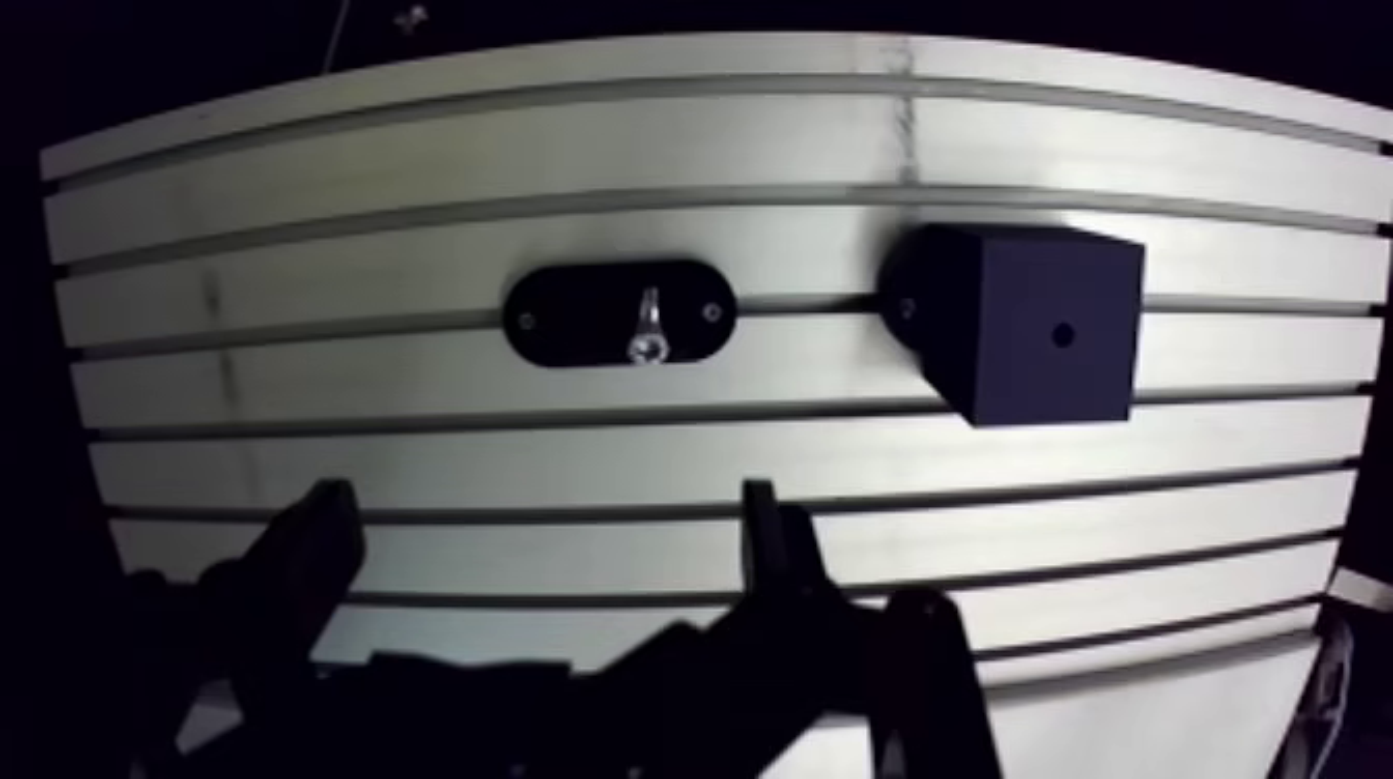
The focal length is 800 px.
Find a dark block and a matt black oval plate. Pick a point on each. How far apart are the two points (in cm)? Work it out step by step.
Dark block: at (1008, 299), depth ≈ 28.3 cm
Matt black oval plate: at (573, 301), depth ≈ 34.1 cm
Difference across the image ≈ 17.2 cm
Depth difference = 34.1 - 28.3 = 5.8 cm
Distance = √(difference across the image² + depth difference²) = √(17.2² + 5.8²) = 18.2 cm
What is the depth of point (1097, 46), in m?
0.321
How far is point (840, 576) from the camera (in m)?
0.399
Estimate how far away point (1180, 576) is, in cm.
40.1
